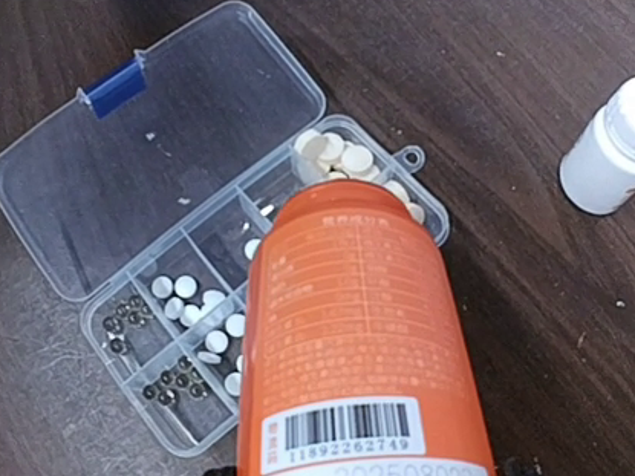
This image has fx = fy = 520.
The uncapped orange bottle near (364, 375) and the small white bottle near (625, 146) differ in depth, and the closer of them is the uncapped orange bottle.
Between pixel (14, 121) and pixel (78, 106), the one closer to the camera is pixel (78, 106).
The camera is separated from pixel (398, 167) by 18.8 cm.
By my estimate, pixel (488, 123) is 21.5 cm from the camera.
The distance separating the small white bottle near (625, 146) and the uncapped orange bottle near (364, 375) is roughly 13.5 cm.
The picture puts pixel (335, 32) at a depth of 23.5 cm.
From the viewpoint of this photo, pixel (149, 182) is 20.7 cm away.
